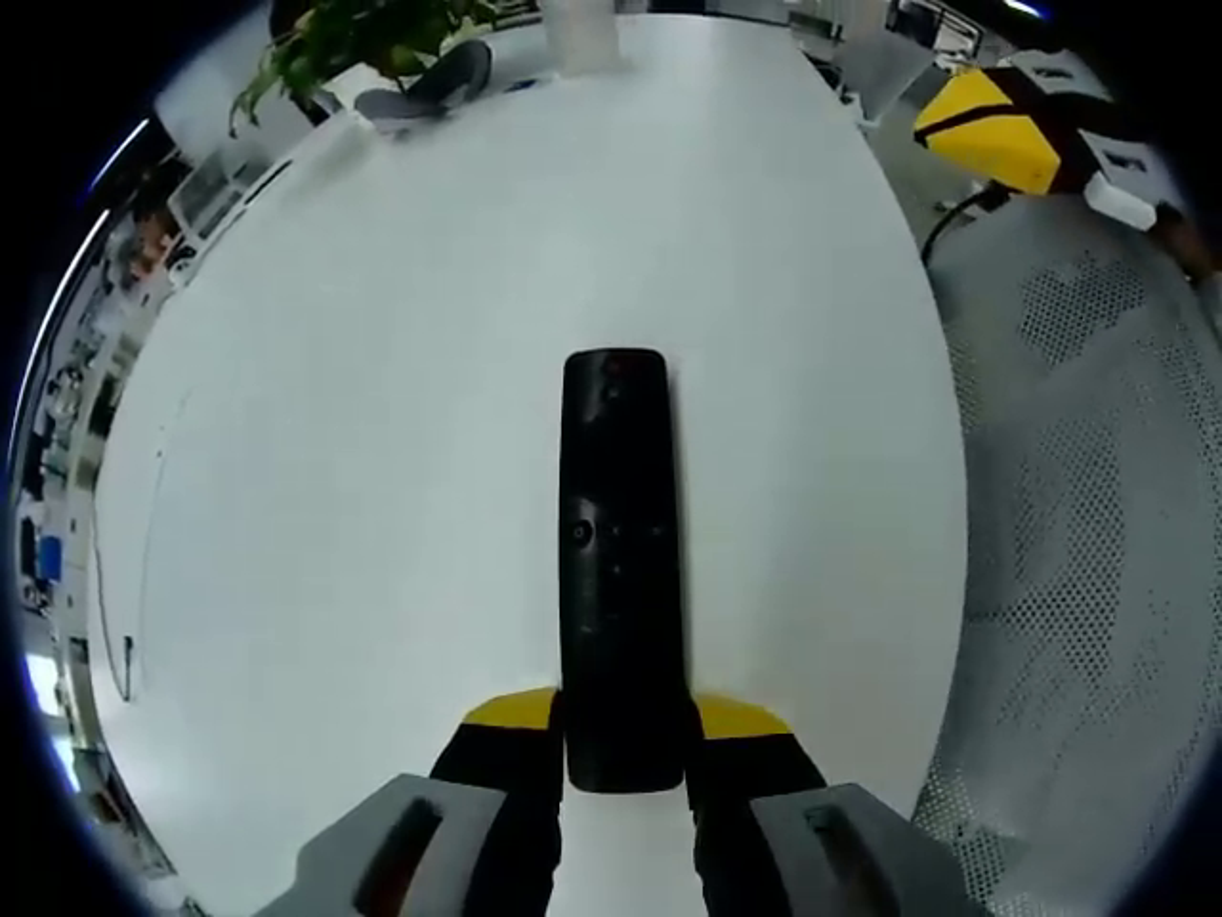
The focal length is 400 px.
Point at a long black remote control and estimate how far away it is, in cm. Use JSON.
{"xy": [625, 698], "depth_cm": 10.5}
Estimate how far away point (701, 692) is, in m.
0.12
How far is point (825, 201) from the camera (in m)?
0.18
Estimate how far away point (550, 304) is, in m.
0.17
